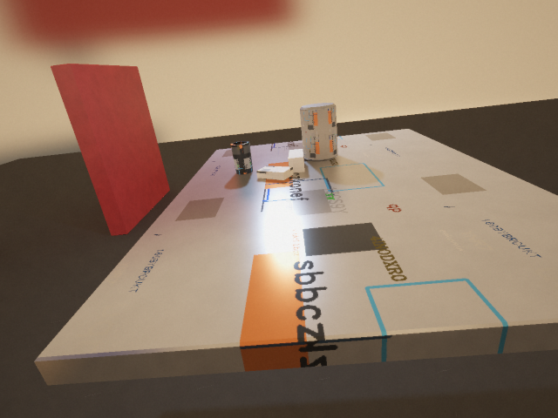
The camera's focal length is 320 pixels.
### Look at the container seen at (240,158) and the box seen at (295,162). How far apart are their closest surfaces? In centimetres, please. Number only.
8

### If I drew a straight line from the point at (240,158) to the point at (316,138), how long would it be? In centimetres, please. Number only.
16

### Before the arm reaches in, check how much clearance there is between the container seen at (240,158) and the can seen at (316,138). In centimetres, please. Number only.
12

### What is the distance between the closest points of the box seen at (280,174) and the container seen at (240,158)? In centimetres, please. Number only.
4

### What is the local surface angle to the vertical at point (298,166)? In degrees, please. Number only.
0

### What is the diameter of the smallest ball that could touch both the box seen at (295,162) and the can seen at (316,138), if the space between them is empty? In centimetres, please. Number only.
1

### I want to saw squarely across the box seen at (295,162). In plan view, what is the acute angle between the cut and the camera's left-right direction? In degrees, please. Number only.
6

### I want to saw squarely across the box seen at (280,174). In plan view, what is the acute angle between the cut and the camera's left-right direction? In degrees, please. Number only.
55

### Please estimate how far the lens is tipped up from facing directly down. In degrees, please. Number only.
67

